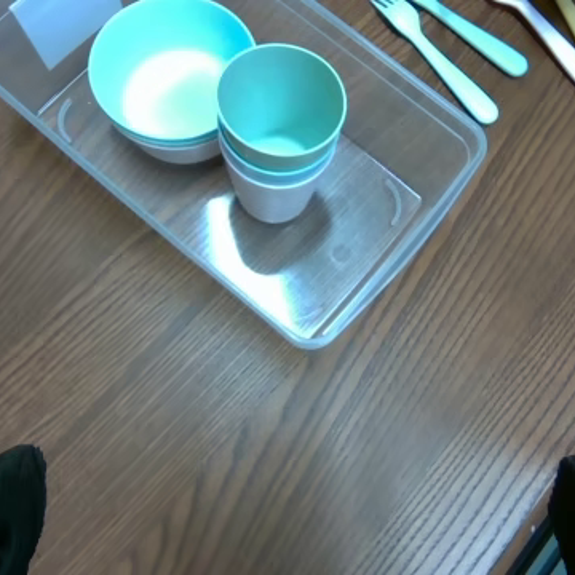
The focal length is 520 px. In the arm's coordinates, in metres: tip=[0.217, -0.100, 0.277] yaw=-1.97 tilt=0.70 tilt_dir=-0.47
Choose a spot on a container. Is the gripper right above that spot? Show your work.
Container: pixel (307, 269)
Going straight down, the gripper lands at: (276, 431)
Offset right in the image ≈ 0.022 m
Offset up in the image ≈ 0.122 m
Image right, in the arm's axes = (cos(yaw), sin(yaw)) = (cos(-1.97), sin(-1.97)) = (-0.389, -0.921)
Image up, in the arm's axes = (-sin(yaw), cos(yaw)) = (0.921, -0.389)
Move = offset right × image right + offset up × image up = 0.022 × (-0.389, -0.921) + 0.122 × (0.921, -0.389) = (0.104, -0.068) m
Goal = tip + move = (0.217, -0.100) + (0.104, -0.068) = (0.321, -0.168) m
Distance to move = √(0.104² + (-0.068)²) = 0.124 m
Lined up (within 0.02 m)? 0.124 ≥ 0.02, so no
